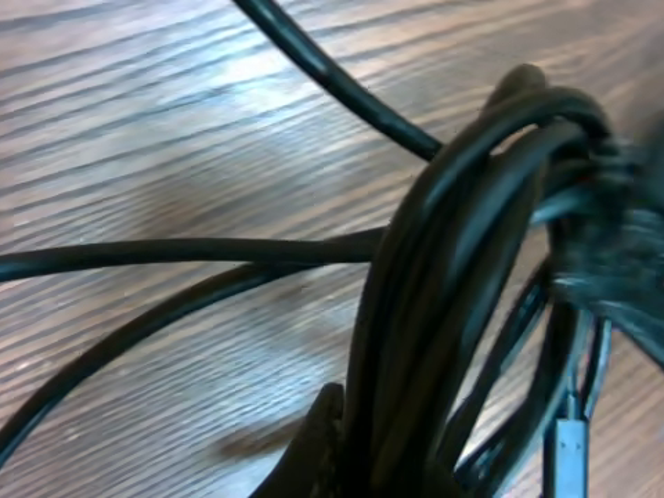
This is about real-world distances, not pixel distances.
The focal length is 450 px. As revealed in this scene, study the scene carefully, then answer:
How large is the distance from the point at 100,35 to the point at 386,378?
0.13m

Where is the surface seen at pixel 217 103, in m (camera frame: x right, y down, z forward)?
(-0.035, -0.046, 0.144)

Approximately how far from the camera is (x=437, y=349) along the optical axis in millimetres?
65

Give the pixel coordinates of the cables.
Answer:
[480, 277]

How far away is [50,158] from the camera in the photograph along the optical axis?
0.14 m

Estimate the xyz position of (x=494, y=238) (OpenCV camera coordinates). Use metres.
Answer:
(0.025, -0.002, 0.067)

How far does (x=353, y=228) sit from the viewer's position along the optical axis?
0.522ft

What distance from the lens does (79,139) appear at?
137 mm

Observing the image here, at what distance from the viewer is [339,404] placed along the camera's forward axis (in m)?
0.08

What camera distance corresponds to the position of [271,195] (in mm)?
151

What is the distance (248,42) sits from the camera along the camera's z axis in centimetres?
14.3

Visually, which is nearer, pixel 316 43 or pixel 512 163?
pixel 512 163

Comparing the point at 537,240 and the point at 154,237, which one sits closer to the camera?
the point at 154,237

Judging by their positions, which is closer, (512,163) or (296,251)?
(512,163)

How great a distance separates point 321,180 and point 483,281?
96 mm

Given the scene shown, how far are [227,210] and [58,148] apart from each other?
0.164 feet

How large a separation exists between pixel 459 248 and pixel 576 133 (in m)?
0.04

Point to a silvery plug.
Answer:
[565,450]

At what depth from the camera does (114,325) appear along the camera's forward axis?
0.481 feet
